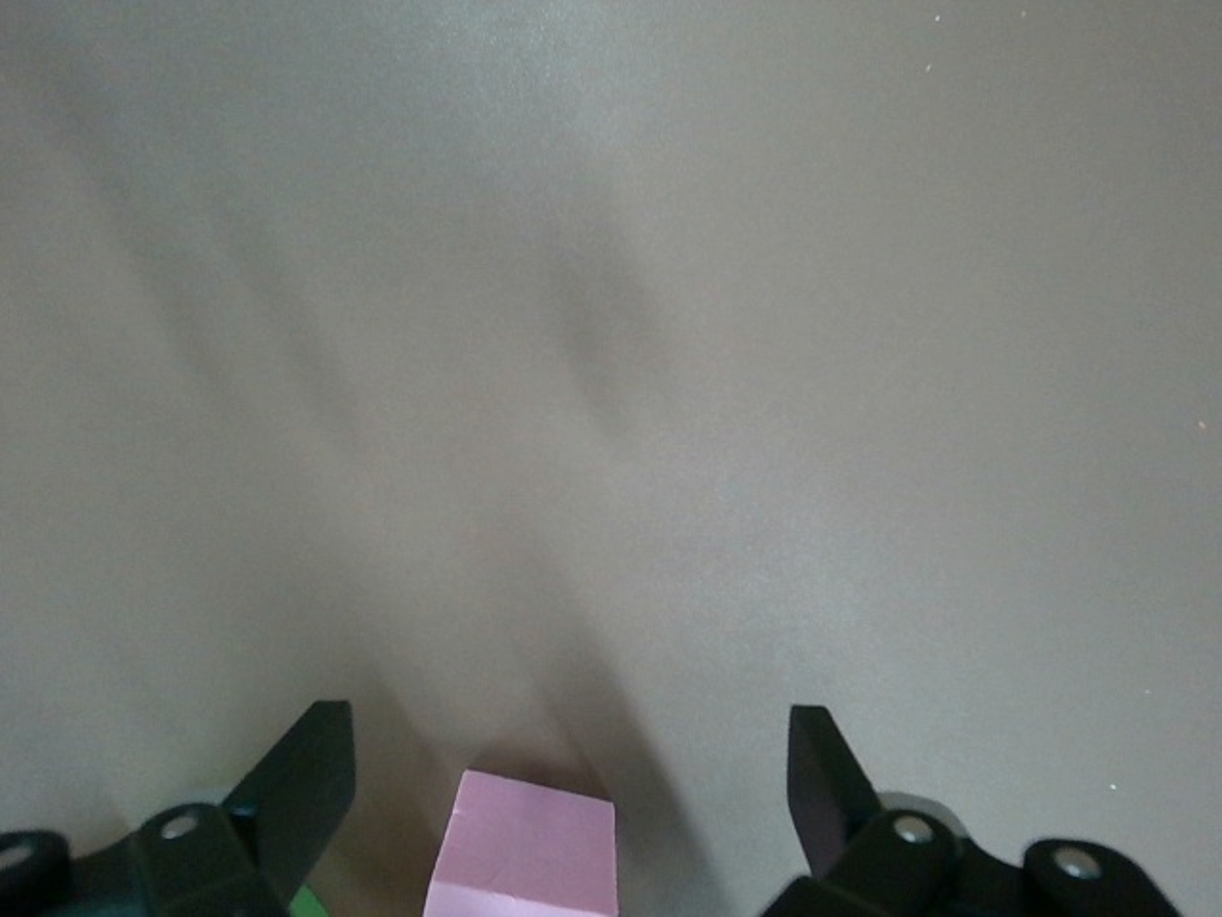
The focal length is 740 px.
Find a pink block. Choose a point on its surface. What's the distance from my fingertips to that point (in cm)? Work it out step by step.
Where the fingertips would meet: at (570, 746), depth ≈ 16.4 cm
Pink block: at (527, 851), depth ≈ 25.8 cm
Ahead = object depth - fingertip depth = 25.8 - 16.4 = 9.4 cm
Right of the fingertips ≈ -2.1 cm
Down from the fingertips ≈ 7.3 cm
Straight-line distance = √(ahead² + right² + down²) = √(9.4² + (-2.1)² + 7.3²) = 12.1 cm
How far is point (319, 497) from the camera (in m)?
0.268
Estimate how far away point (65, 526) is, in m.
0.269
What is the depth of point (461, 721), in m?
0.288
